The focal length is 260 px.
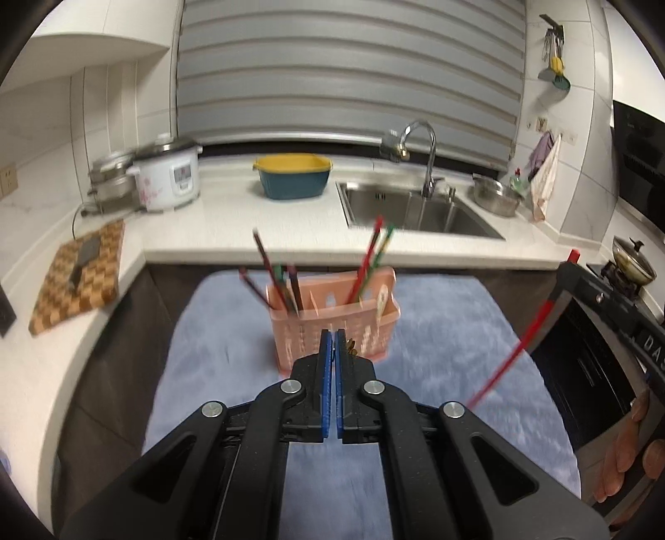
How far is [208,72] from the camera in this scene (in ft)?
2.462

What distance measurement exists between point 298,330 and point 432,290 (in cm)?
38.3

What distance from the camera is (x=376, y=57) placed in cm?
78.6

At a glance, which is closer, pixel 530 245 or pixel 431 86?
pixel 530 245

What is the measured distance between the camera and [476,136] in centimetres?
100.7

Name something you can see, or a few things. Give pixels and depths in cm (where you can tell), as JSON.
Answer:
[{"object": "blue fuzzy mat", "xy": [449, 332], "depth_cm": 46.3}, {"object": "slotted pink plastic basket", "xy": [333, 324]}]

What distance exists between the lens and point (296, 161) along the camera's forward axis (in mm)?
923

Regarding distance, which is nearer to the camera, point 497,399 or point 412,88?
point 497,399

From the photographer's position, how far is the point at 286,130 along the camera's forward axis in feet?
3.176

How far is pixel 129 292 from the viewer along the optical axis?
49.4cm

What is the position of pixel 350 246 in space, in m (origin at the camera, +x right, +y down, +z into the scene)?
(0.043, -0.056, 0.620)

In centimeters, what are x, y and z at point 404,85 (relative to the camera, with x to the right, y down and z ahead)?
(30.9, -79.9, 87.0)

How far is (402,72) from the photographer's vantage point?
82.9 centimetres

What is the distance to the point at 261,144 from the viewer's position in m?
1.025

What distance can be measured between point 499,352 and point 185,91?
1416 mm

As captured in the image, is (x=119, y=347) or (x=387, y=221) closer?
(x=119, y=347)

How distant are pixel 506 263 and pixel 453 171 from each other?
69.6cm

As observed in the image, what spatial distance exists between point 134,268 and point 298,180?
0.552 m
